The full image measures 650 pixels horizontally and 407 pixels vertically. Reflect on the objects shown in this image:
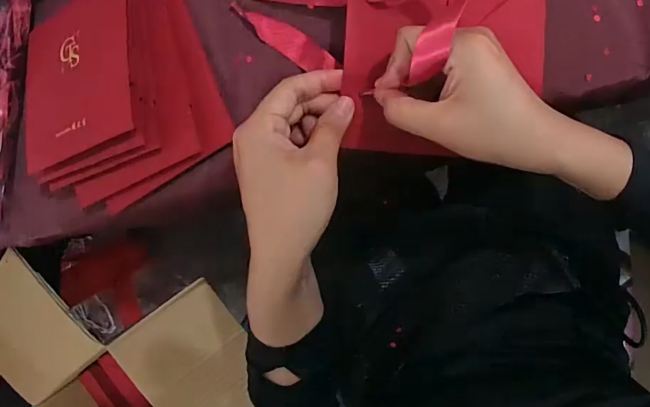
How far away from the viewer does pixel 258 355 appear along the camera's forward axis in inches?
13.22

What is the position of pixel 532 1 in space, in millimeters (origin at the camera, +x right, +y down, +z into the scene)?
(140, -136, 251)

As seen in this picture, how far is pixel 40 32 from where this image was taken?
1.087ft

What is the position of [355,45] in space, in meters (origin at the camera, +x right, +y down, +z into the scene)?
(0.018, -0.100, 0.266)

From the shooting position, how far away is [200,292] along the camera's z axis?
1.810 ft

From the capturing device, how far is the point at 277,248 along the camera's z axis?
258mm

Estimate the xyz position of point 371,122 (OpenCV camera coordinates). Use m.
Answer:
(0.030, -0.053, 0.282)

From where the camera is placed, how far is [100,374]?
70.6cm

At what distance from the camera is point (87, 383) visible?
70.6cm

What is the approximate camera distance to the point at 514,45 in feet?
0.847

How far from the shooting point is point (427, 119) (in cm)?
23.6

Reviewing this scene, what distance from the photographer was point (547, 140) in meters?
0.224
